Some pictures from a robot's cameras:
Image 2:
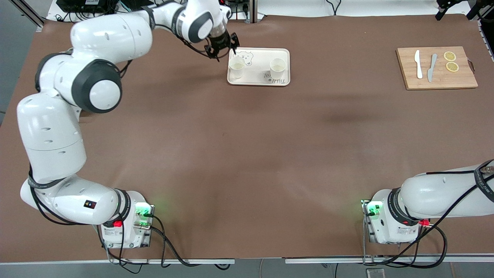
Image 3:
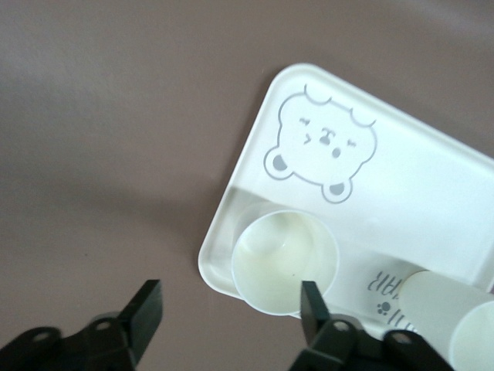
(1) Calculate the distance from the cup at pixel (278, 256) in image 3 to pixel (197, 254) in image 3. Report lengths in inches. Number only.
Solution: 3.0
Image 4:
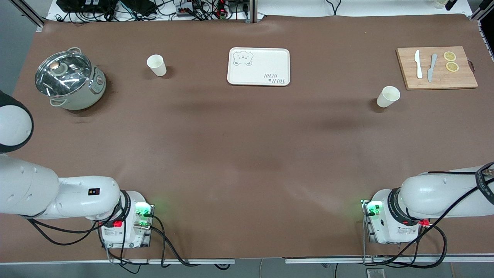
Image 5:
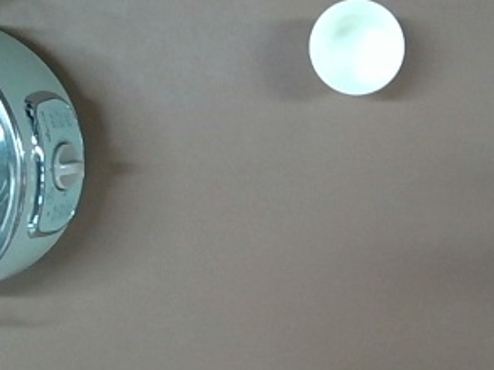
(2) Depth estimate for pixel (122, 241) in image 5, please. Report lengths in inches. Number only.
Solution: 26.1
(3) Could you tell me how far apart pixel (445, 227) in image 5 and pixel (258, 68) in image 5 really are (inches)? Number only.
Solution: 9.3
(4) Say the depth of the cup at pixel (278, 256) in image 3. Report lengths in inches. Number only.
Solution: 11.2
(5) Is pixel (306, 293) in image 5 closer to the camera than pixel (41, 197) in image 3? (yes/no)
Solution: No
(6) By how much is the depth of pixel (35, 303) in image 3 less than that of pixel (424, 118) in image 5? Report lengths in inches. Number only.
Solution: 13.3
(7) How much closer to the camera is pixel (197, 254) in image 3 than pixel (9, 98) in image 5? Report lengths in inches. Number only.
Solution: 9.7
